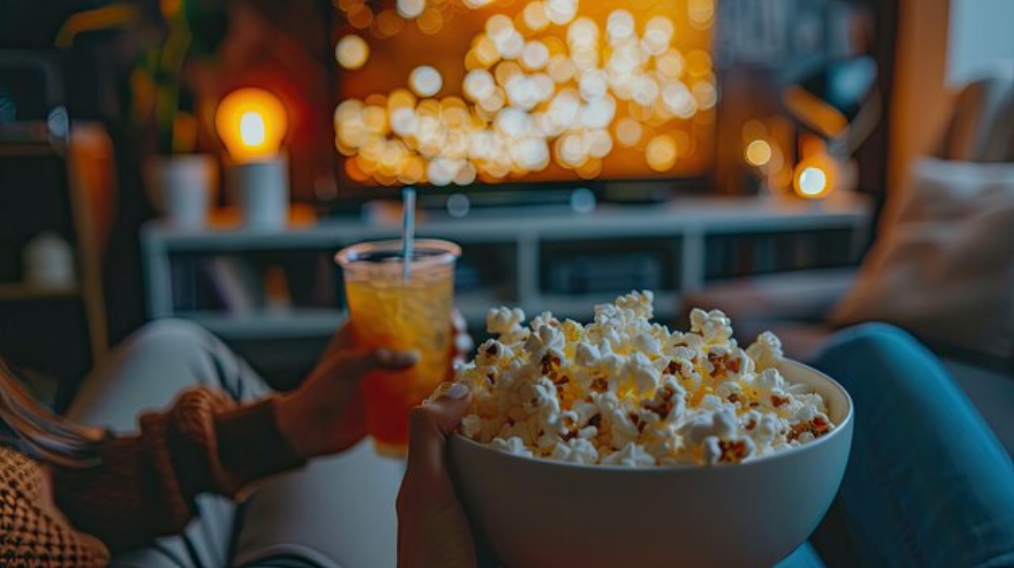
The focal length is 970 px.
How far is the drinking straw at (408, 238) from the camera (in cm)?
95.9
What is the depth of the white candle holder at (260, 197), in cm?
260.2
